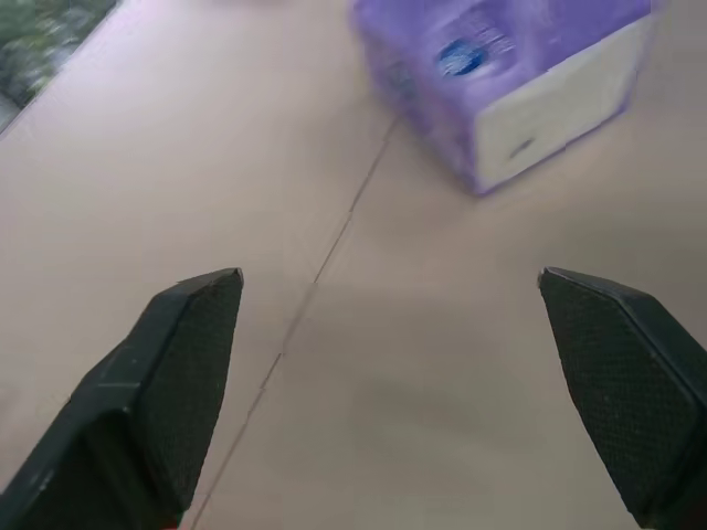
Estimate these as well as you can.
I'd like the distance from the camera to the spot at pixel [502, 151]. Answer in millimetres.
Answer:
179 millimetres, roughly.
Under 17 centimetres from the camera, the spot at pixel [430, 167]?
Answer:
No.
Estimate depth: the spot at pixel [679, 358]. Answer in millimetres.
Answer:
I'd say 61 millimetres.
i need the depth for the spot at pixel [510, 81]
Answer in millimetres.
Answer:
Somewhere near 159 millimetres.
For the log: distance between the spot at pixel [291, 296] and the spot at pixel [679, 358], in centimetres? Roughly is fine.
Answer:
Straight line: 16 centimetres.
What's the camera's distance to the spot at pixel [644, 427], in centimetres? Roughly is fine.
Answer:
Estimated at 7 centimetres.
